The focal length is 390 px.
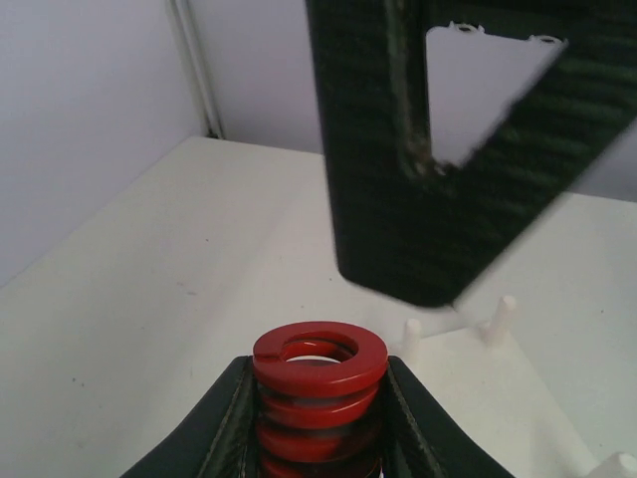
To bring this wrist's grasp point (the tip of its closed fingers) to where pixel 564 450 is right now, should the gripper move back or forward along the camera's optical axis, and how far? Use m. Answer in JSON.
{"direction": "forward", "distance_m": 0.184}

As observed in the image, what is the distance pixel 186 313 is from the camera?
407mm

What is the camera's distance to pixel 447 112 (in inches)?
22.30

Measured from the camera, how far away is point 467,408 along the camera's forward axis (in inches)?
11.88

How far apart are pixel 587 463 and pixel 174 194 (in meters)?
0.543

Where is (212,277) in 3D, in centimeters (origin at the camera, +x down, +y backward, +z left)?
(3.8, -44.0, 11.8)

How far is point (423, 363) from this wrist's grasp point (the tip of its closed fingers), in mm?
262

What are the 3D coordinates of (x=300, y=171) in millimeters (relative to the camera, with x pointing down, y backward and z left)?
(-105, -575, 25)

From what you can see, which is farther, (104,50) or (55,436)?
(104,50)

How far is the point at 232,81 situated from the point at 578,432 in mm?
648

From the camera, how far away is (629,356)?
330 mm

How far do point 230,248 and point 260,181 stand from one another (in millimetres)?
137

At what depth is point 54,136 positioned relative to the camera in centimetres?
47.3

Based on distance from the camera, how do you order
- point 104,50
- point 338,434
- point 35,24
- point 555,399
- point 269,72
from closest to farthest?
1. point 338,434
2. point 555,399
3. point 35,24
4. point 104,50
5. point 269,72

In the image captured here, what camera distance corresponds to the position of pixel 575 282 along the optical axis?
38.8cm

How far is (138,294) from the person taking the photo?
17.02 inches

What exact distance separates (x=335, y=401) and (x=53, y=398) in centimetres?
38.3

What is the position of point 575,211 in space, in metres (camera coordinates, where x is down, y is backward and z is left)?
(-0.038, -0.462, -0.309)

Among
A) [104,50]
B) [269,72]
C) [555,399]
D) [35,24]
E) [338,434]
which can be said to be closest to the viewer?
[338,434]

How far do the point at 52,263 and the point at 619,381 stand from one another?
607 mm

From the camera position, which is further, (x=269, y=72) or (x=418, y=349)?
(x=269, y=72)

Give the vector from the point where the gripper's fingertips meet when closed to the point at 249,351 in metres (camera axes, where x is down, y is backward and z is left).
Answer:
(0.067, -0.272, 0.064)

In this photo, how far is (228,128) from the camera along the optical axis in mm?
726

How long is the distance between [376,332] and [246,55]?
48.3cm

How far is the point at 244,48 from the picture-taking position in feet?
1.994

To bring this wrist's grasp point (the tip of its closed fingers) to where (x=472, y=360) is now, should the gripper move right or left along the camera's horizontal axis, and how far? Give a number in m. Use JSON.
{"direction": "right", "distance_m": 0.131}

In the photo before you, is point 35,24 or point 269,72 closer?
point 35,24
